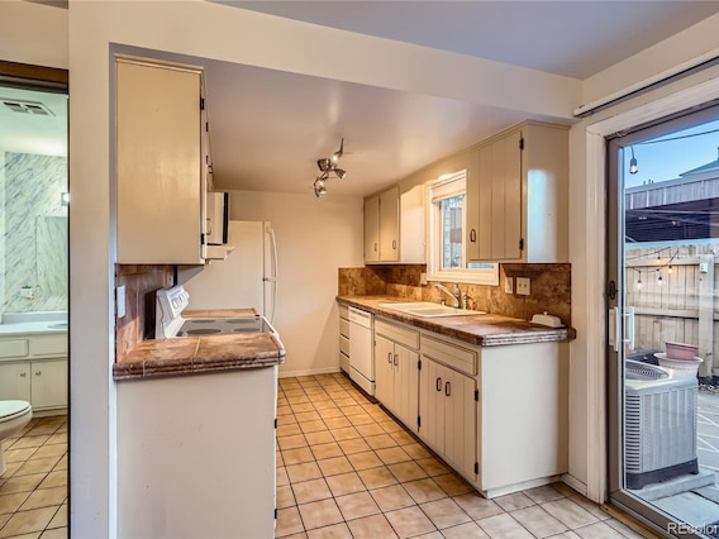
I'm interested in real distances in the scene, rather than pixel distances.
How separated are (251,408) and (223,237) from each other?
1.07 m

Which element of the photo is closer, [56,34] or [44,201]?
[56,34]

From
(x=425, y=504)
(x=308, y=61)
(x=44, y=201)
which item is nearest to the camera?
(x=308, y=61)

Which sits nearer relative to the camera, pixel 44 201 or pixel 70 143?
pixel 70 143

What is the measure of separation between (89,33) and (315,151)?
1583 millimetres

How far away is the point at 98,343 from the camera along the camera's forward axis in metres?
1.30

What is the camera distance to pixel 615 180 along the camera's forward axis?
2.09 metres

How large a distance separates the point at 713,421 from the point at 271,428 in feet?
6.69

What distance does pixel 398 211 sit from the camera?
3690 millimetres

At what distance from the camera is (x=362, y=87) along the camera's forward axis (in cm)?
175

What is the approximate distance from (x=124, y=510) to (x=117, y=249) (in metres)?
1.02

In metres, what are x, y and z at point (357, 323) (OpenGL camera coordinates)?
(-0.03, -0.54, -3.72)

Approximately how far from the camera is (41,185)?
2.82m

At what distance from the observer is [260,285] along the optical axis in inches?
145

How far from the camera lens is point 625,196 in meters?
2.09

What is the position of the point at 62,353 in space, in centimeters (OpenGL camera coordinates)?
(-230, -65, -278)

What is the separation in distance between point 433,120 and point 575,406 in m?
1.87

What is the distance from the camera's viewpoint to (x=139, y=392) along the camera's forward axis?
56.3 inches

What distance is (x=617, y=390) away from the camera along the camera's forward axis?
210 centimetres

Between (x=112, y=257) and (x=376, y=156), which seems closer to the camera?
(x=112, y=257)

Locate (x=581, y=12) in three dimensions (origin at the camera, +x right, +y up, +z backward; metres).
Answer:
(0.91, 1.06, -1.57)

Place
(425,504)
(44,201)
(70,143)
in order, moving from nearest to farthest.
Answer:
(70,143), (425,504), (44,201)

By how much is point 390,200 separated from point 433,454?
93.9 inches
